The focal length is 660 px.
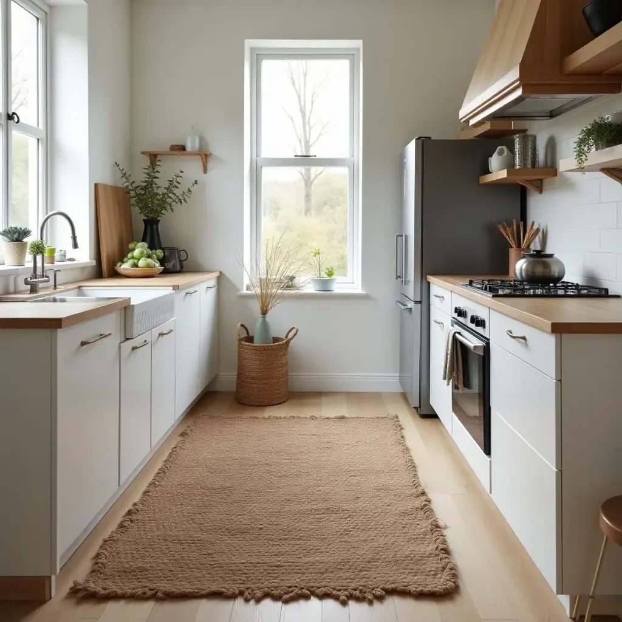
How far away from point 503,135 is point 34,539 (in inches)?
138

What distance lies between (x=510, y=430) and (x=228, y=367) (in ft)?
9.43

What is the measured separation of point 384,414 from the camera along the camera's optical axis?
4.25m

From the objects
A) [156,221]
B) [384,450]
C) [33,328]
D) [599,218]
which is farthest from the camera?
[156,221]

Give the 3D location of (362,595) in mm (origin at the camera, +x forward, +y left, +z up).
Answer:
(2035, -158, -877)

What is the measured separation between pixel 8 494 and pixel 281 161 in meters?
3.48

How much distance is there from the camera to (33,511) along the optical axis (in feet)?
6.47

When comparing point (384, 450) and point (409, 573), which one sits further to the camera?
point (384, 450)

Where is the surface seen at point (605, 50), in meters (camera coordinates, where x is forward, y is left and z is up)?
(2.17, -0.97, 0.86)

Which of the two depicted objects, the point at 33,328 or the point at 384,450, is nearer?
the point at 33,328

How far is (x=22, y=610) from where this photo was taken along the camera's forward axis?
1.96 m

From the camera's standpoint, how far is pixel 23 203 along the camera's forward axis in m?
3.60

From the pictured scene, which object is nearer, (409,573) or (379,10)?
(409,573)

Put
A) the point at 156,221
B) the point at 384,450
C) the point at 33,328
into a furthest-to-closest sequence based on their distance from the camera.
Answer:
the point at 156,221 → the point at 384,450 → the point at 33,328

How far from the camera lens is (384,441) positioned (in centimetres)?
366

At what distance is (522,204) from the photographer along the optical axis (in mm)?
4094

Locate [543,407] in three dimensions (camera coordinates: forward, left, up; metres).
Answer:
(1.92, -0.68, -0.28)

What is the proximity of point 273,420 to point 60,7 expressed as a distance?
2.77 meters

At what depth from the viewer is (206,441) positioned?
3.62m

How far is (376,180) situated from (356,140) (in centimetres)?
42

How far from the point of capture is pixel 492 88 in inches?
114

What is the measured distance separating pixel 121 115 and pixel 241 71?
89cm

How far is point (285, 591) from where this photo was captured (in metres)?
2.06
